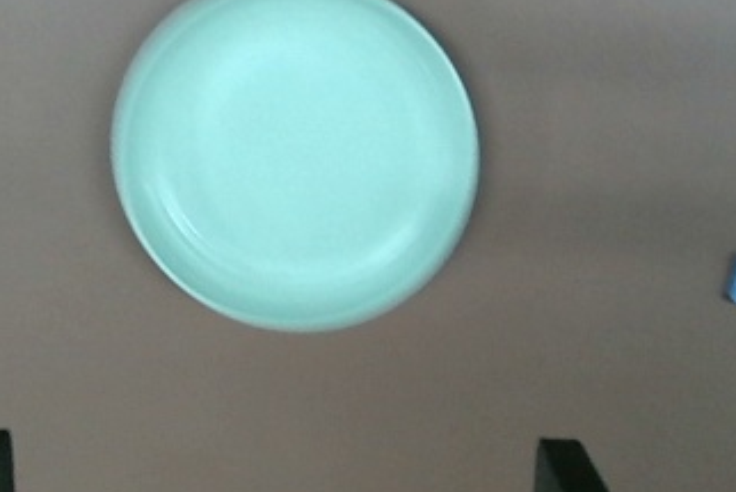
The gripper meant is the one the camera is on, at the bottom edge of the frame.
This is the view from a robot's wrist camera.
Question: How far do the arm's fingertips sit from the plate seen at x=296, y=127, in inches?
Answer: Distance from the fingertips to the plate: 13.9 inches.

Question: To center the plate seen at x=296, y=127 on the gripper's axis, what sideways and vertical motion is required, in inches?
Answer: Shift 0.4 inches left and 1.7 inches up.

